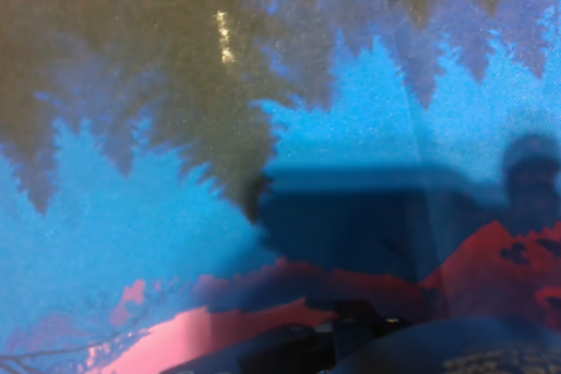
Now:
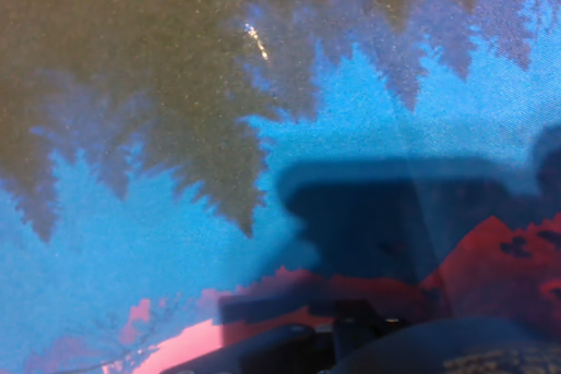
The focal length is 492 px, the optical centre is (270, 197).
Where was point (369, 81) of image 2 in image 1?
[387, 75]
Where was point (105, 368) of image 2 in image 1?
[92, 349]
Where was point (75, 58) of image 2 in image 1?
[90, 24]
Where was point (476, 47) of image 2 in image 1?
[494, 51]
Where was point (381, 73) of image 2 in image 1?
[399, 68]
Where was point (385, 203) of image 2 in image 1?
[392, 199]
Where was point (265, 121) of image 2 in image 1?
[279, 107]
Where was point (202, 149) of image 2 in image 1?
[212, 130]
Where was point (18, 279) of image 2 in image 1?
[7, 250]
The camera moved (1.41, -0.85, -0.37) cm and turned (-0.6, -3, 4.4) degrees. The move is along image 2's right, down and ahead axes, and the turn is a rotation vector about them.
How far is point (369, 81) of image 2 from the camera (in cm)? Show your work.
Match in image 1: (387, 75)
Lens distortion: small
Corrected for the turn = (387, 75) rotated by (0.6, 3, -4.4) degrees = (405, 58)
Disparity in x = 405 - 369 = 36 px
Pixels from centre = 405 - 270 = 135 px
Depth = (focal length · move right - pixels from centre · move ahead) / disparity = (492 · 1.41 - 135 · (-0.37)) / 36 = (693.72 - (-49.95)) / 36 = 743.67 / 36 = 20.7 cm
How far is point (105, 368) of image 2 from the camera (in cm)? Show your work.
Match in image 1: (92, 349)
Lens distortion: small
Corrected for the turn = (92, 349) rotated by (0.6, 3, -4.4) degrees = (133, 353)
Disparity in x = 133 - 105 = 28 px
Pixels from centre = 133 - 270 = -137 px
Depth = (focal length · move right - pixels from centre · move ahead) / disparity = (492 · 1.41 - (-137) · (-0.37)) / 28 = (693.72 - 50.69) / 28 = 643.03 / 28 = 23.0 cm
